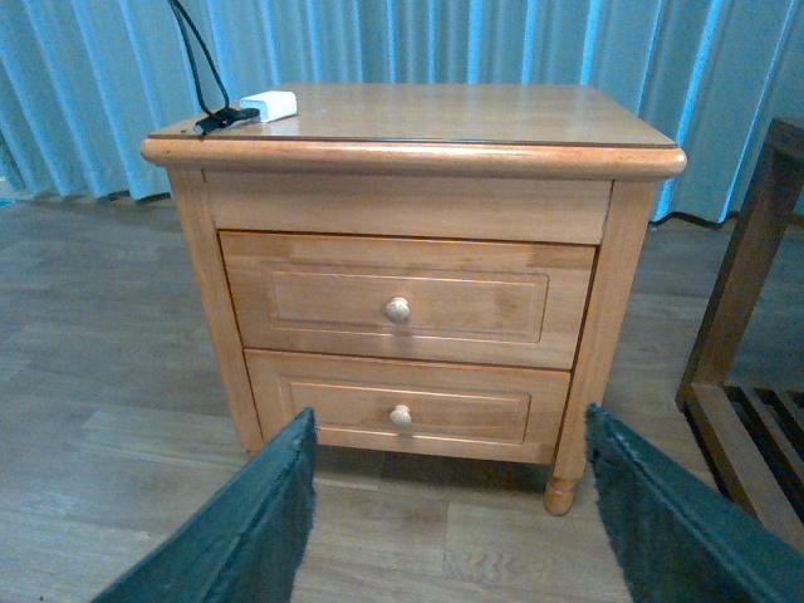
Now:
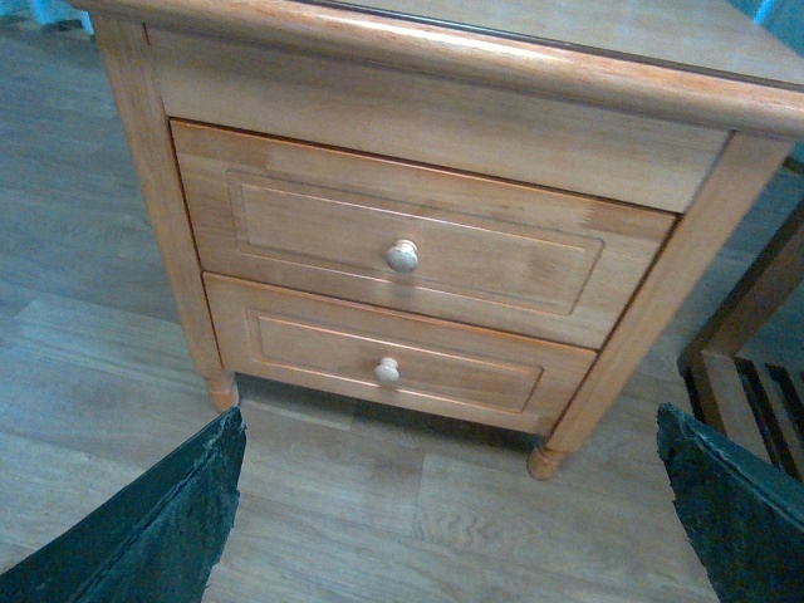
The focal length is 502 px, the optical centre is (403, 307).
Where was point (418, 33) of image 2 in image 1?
[384, 148]
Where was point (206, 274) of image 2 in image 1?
[247, 350]
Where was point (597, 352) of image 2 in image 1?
[570, 372]
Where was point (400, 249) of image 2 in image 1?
[394, 303]
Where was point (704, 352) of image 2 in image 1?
[693, 385]
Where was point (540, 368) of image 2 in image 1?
[528, 395]
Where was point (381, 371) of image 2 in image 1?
[395, 415]
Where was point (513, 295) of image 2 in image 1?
[490, 331]
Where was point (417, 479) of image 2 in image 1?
[444, 526]
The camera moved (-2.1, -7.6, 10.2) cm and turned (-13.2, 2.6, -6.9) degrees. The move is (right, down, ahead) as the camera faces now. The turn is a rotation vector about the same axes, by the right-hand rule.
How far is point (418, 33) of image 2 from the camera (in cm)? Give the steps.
In image 1: (384, 148)
Lens distortion: small
With the camera's turn undone = (384, 148) rotated by (13.2, -2.6, 6.9) degrees = (387, 5)
Parallax in x = 387 − 418 = -31 px
Pixels from centre = 387 − 403 = -16 px
Depth = (focal length × move right − pixels from centre × move ahead) ÷ parallax = (502 × (-2.1) − (-16) × 10.2) ÷ (-31) = (-1054.2 − (-163.2)) ÷ (-31) = -891 ÷ (-31) = 28.7 cm
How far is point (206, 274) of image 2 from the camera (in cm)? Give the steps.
In image 1: (247, 350)
Lens distortion: small
With the camera's turn undone = (247, 350) rotated by (13.2, -2.6, 6.9) degrees = (223, 213)
Parallax in y = 213 − 274 = -61 px
Pixels from centre = 213 − 307 = -94 px
Depth = (focal length × move down − pixels from centre × move ahead) ÷ parallax = (502 × (-7.6) − (-94) × 10.2) ÷ (-61) = (-3815.2 − (-958.8)) ÷ (-61) = -2856.4 ÷ (-61) = 46.8 cm
